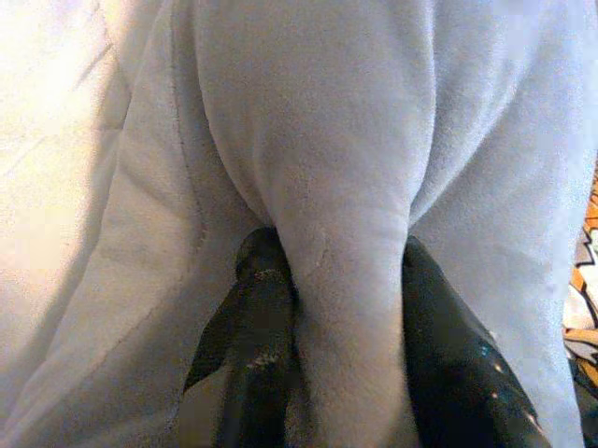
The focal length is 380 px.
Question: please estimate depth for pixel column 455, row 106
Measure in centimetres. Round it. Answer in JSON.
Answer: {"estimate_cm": 9}

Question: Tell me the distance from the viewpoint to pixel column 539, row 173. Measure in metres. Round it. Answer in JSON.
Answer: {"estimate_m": 0.11}

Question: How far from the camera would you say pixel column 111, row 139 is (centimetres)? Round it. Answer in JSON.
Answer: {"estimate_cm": 14}

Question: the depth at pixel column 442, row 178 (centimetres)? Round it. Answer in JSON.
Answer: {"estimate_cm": 9}

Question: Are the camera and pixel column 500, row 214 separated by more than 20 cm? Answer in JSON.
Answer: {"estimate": false}

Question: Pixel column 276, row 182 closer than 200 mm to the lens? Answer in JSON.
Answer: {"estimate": true}

